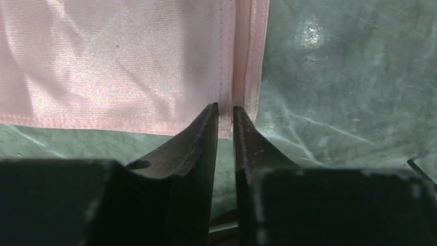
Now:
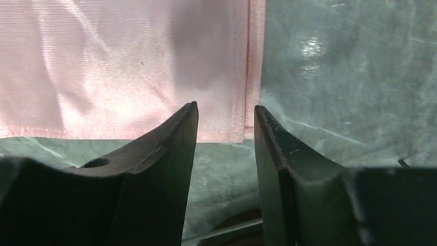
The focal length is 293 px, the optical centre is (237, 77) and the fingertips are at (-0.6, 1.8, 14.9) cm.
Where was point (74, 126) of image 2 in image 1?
[44, 113]
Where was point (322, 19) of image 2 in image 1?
[336, 3]
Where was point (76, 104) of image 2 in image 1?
[45, 90]
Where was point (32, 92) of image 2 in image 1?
out of view
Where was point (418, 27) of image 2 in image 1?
out of view
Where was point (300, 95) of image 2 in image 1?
[306, 88]
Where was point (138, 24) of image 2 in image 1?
[111, 2]
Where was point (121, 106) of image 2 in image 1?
[96, 93]
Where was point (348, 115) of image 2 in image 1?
[358, 111]
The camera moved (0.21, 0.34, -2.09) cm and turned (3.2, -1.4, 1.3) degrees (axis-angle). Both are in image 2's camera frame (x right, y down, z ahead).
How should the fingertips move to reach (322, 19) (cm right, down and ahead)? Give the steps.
Same point in image 1: (336, 3)
Lens distortion: small
Corrected for the turn = (336, 3) rotated by (-3.2, 1.4, -1.3) degrees = (341, 17)
Shift in x = 341 - 322 = 19 px
Pixels from centre = 341 - 237 = 104 px
Depth = (focal length * move right - pixels from centre * move ahead) / shift = (293 * 0.21 - 104 * (-2.09)) / 19 = (61.53 - (-217.36)) / 19 = 278.89 / 19 = 14.7 cm
Right of the camera = (x - centre x) * depth / focal length = (322 - 237) * 14.7 / 293 = 4.3 cm
Down from the camera = (y - centre y) * depth / focal length = (19 - 77) * 14.7 / 293 = -2.9 cm
From the fingertips = (right, down, depth) - fingertips = (4.3, -2.9, 14.7) - (-0.6, 1.8, 14.9) = (4.9, -4.7, -0.2) cm
If I closed now, would that point be between the fingertips? no
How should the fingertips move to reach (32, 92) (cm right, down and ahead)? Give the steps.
Same point in image 1: out of view, so can't triangulate
Depth by eye: about 16.9 cm
Right of the camera: about -12.0 cm
Down from the camera: about 0.9 cm
From the fingertips = (right, down, depth) - fingertips = (-12.0, 0.9, 16.9) - (-0.6, 1.8, 14.9) = (-11.4, -0.9, 2.0) cm
If I closed now, would that point be between the fingertips? no
